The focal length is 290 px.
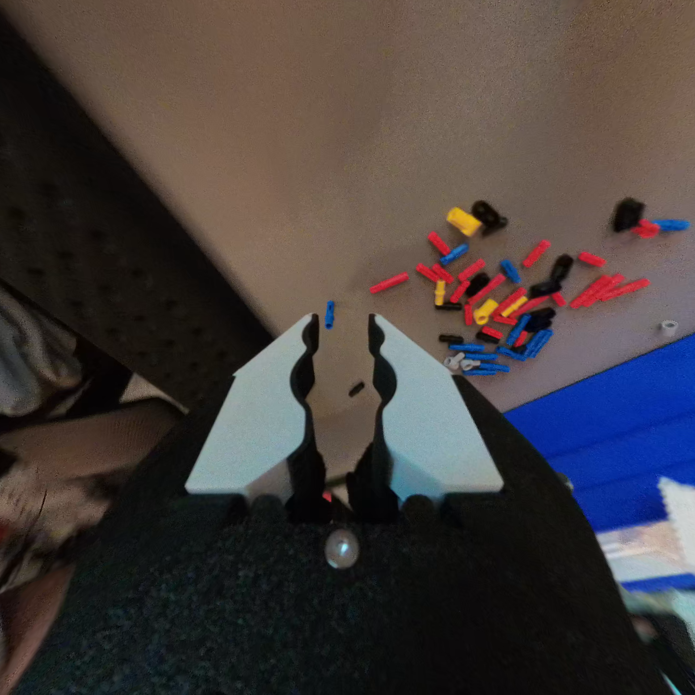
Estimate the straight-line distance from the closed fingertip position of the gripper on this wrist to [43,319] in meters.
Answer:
0.288

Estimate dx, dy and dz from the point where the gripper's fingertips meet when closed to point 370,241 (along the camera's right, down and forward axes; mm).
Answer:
(13, -43, 8)

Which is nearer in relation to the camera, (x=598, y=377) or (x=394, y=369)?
(x=394, y=369)

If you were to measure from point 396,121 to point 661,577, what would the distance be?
1.156ft

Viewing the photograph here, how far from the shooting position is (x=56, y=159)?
11.8 centimetres

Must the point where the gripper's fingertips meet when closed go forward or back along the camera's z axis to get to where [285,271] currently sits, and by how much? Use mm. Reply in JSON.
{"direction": "forward", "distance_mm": 20}

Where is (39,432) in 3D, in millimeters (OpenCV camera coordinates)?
(-338, 94, 320)

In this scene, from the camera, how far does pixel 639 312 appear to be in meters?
0.190

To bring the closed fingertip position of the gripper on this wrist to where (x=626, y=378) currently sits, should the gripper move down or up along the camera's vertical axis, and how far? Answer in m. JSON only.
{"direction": "down", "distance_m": 0.038}

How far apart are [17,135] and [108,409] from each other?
0.880 feet

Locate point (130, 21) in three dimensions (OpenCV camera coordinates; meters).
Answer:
(-0.078, -0.117, 0.105)

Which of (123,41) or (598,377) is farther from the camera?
(598,377)

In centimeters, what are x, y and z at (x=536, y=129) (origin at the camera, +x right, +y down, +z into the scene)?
(8.2, -9.4, 12.5)

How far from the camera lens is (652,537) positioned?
169 millimetres

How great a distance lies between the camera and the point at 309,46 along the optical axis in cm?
10.9

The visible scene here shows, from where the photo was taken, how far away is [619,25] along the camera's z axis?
10.5cm

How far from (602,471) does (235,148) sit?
27.7 centimetres

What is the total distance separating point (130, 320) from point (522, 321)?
24.2 centimetres

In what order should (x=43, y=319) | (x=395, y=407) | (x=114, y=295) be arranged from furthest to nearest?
(x=43, y=319) > (x=114, y=295) > (x=395, y=407)

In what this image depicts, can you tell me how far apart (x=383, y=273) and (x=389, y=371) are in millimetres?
91

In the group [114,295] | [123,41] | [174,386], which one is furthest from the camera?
[174,386]

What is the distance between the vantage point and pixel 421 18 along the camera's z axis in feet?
0.342

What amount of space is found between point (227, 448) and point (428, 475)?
48 mm

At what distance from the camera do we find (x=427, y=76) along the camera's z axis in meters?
0.115

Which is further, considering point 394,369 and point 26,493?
point 26,493

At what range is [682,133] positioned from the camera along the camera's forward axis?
0.126 metres

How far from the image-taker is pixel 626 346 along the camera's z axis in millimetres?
210
